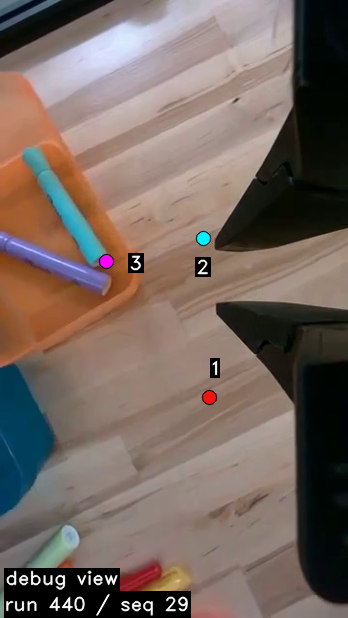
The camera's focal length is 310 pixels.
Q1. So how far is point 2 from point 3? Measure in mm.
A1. 88

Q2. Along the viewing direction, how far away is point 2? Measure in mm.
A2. 276

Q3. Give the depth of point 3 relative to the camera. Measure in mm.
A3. 275

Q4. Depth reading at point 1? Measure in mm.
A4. 265

